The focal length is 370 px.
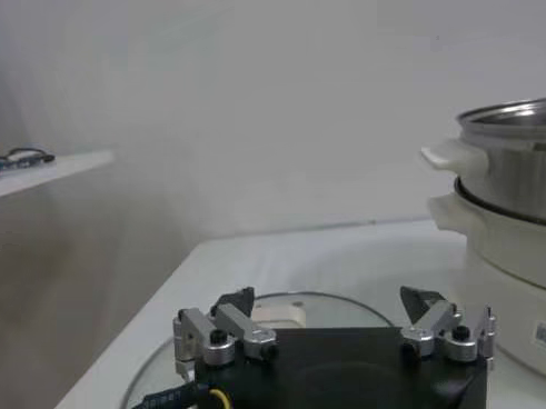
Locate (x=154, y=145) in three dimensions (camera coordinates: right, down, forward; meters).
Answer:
(-0.226, -0.114, 0.727)

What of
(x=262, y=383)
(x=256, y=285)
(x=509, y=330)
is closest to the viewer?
(x=262, y=383)

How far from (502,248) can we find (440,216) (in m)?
0.062

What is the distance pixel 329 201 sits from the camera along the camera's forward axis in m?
0.704

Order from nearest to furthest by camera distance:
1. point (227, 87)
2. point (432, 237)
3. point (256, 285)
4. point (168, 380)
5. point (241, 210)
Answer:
point (168, 380)
point (256, 285)
point (432, 237)
point (227, 87)
point (241, 210)

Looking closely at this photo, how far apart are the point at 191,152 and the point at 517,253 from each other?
0.584 metres

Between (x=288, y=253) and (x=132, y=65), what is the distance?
0.443 metres

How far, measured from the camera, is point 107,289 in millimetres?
841

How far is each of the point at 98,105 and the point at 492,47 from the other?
0.714 metres

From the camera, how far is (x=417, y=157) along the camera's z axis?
0.652 meters

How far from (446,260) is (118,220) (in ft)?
2.085

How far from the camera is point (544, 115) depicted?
400 mm

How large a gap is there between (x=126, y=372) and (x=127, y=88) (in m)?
0.509

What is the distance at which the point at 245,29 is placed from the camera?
639 millimetres

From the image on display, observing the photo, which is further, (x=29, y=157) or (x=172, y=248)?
(x=172, y=248)

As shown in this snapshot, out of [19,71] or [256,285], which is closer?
[256,285]

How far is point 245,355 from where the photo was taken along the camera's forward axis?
6.44 inches

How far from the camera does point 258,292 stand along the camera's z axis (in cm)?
52.3

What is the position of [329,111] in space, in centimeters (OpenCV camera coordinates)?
(10.4, -16.8, 65.5)

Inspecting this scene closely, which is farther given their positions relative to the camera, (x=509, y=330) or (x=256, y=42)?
(x=256, y=42)

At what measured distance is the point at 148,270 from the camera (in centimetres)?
81.1

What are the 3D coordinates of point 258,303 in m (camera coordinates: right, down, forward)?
(-0.018, 0.131, 0.485)

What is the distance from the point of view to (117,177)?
759 mm
